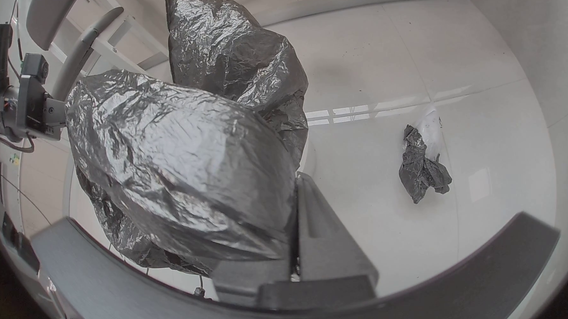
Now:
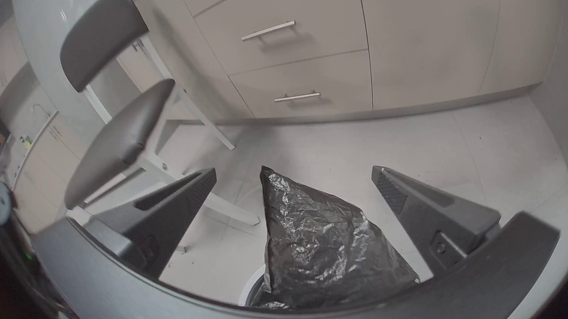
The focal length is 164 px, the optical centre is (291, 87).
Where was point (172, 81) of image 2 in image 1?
[121, 8]
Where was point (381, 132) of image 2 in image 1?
[312, 24]
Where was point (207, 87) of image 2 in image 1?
[153, 13]
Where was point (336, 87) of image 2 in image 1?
out of view
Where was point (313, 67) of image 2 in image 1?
out of view
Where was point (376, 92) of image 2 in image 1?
out of view
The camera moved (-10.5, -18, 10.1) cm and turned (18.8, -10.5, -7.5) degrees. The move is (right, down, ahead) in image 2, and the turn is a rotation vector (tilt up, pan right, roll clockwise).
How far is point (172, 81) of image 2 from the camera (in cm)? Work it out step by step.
In image 1: (121, 8)
Lens distortion: too large to triangulate
Depth by eye: about 45.3 cm
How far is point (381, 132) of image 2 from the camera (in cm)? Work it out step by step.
In image 1: (312, 24)
Lens distortion: too large to triangulate
Depth by eye: about 54.0 cm
